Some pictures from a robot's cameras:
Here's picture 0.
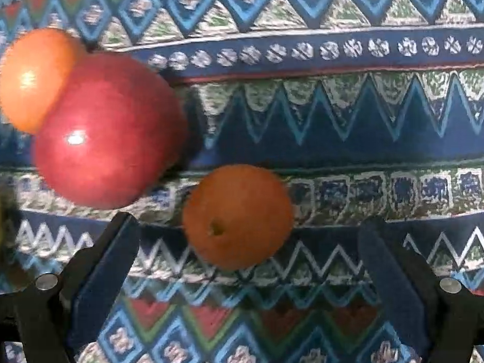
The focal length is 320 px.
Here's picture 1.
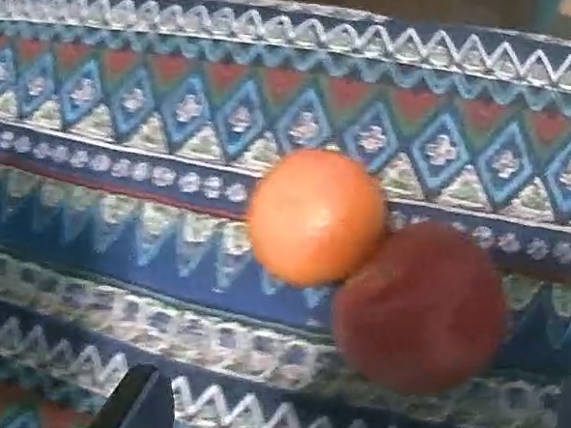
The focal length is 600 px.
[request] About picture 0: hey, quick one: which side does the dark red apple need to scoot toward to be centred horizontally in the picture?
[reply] right
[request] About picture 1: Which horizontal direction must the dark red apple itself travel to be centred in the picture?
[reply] left
